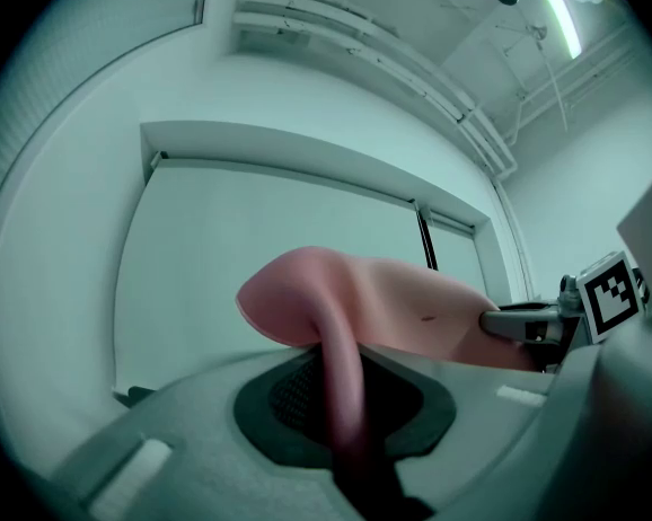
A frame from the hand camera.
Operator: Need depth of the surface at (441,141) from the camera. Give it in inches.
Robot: approx. 45.8 inches
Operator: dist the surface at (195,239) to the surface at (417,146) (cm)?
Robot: approx. 127.6 centimetres
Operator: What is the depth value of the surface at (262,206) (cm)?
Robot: approx. 58.1 centimetres
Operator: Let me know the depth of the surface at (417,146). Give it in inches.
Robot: approx. 34.9 inches
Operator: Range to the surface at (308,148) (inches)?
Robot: approx. 23.3 inches
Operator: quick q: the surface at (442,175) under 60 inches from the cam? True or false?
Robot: true
